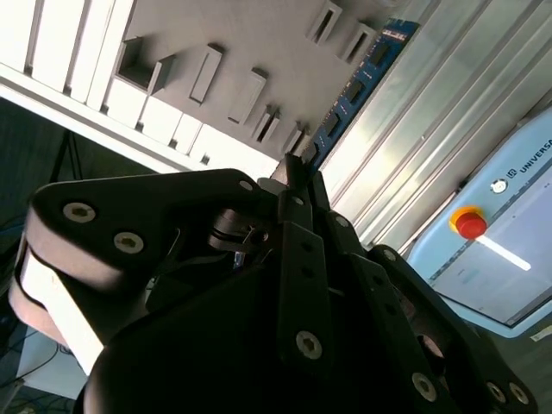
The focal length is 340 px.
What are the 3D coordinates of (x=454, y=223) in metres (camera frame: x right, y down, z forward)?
(0.202, 0.022, 0.381)

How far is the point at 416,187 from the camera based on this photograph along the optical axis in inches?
15.82

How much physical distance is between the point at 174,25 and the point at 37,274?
0.301m

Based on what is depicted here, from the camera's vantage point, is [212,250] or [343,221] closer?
[212,250]

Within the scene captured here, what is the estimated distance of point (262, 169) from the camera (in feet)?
1.296

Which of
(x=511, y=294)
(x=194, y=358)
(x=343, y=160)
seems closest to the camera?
(x=194, y=358)

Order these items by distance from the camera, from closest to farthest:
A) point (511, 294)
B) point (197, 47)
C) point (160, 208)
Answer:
1. point (160, 208)
2. point (197, 47)
3. point (511, 294)

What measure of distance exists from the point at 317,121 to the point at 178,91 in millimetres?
145

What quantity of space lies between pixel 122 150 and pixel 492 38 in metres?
0.395

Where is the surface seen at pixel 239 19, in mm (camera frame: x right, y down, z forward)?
(-33, -169, 310)

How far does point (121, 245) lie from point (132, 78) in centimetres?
28.6

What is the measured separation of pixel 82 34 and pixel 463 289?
0.521 m

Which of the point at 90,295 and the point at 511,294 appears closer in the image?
the point at 90,295

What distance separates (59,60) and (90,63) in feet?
0.106

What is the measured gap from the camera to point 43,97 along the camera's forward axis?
0.360m

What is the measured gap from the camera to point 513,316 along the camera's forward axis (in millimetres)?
465

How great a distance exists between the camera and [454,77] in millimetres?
337

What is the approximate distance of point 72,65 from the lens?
0.343 meters

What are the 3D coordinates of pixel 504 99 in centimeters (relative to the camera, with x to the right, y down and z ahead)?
(23.6, -10.8, 34.8)

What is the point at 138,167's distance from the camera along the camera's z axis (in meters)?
1.235

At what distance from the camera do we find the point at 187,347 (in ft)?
0.204

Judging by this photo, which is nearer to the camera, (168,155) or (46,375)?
(168,155)

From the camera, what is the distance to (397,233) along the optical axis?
17.15 inches
